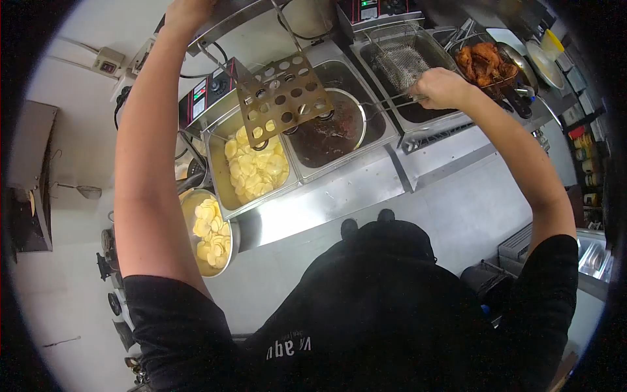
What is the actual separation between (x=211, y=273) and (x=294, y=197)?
49.5cm

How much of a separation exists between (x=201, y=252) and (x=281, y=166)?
504 mm

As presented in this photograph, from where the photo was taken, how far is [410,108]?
552mm

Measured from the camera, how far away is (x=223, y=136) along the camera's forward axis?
67.0 cm

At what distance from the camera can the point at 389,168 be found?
0.58m

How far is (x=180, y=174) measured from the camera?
78.0 cm

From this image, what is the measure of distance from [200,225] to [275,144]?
1.549ft

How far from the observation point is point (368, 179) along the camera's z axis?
595mm

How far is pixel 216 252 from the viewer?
0.72 metres

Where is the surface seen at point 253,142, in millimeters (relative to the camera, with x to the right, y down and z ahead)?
(-115, -122, 366)

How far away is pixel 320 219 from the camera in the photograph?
0.66 meters

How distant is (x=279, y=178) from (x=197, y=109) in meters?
0.36

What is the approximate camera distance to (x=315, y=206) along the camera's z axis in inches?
25.60

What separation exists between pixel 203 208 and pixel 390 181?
2.335ft

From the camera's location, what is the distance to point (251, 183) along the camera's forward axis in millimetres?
637

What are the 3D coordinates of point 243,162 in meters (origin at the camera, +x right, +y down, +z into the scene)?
(-0.235, -0.144, 0.646)

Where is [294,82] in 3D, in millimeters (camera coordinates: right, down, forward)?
(-37, -248, 353)

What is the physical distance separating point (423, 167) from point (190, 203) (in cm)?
91.3
